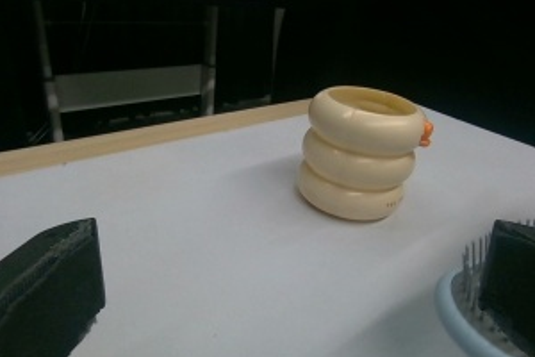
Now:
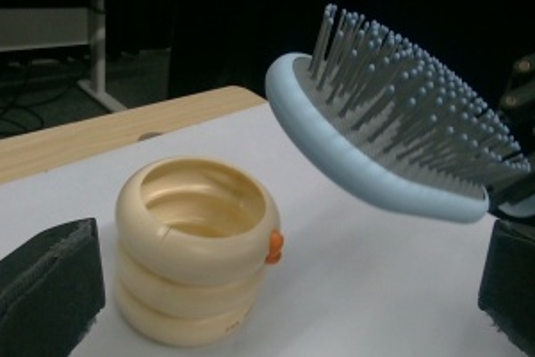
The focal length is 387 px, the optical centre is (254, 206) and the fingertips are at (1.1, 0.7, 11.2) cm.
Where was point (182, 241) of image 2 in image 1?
[364, 119]
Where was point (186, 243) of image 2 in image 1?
[366, 120]
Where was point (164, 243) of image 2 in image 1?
[350, 122]
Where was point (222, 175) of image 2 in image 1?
[376, 96]
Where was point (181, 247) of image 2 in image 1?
[362, 123]
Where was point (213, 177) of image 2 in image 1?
[370, 96]
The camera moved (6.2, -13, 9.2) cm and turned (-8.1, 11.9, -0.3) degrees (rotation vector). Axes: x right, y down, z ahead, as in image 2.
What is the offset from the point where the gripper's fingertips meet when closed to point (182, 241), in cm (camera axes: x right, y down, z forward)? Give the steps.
Same point in image 1: (364, 119)
Lens distortion: small
With the camera's turn undone = (364, 119) rotated by (8.1, -11.9, 0.3) degrees = (284, 64)
Disparity in y = 64 - 241 = -177 px
Pixels from centre = 64 - 206 = -142 px
Depth = (focal length * move down - pixels from centre * move ahead) / disparity = (387 * (-13) - (-142) * 9.2) / (-177) = (-5031 - (-1306.4)) / (-177) = -3724.6 / (-177) = 21.0 cm
Right of the camera = (x - centre x) * depth / focal length = (182 - 254) * 21.0 / 387 = -3.9 cm
Down from the camera = (y - centre y) * depth / focal length = (241 - 206) * 21.0 / 387 = 1.9 cm
Offset = (right, down, depth) - fingertips = (-3.9, 1.9, 21.0) - (1.1, 0.7, 11.2) = (-5.0, 1.2, 9.8) cm
Would the fingertips close on that exact spot? no
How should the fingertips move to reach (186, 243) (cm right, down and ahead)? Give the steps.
Same point in image 1: (366, 120)
Lens distortion: small
With the camera's turn undone = (366, 120) rotated by (8.1, -11.9, 0.3) degrees = (286, 65)
Disparity in y = 65 - 243 = -178 px
Pixels from centre = 65 - 206 = -141 px
Depth = (focal length * move down - pixels from centre * move ahead) / disparity = (387 * (-13) - (-141) * 9.2) / (-178) = (-5031 - (-1297.2)) / (-178) = -3733.8 / (-178) = 21.0 cm
Right of the camera = (x - centre x) * depth / focal length = (186 - 254) * 21.0 / 387 = -3.7 cm
Down from the camera = (y - centre y) * depth / focal length = (243 - 206) * 21.0 / 387 = 2.0 cm
Offset = (right, down, depth) - fingertips = (-3.7, 2.0, 21.0) - (1.1, 0.7, 11.2) = (-4.8, 1.3, 9.8) cm
Would the fingertips close on that exact spot? no
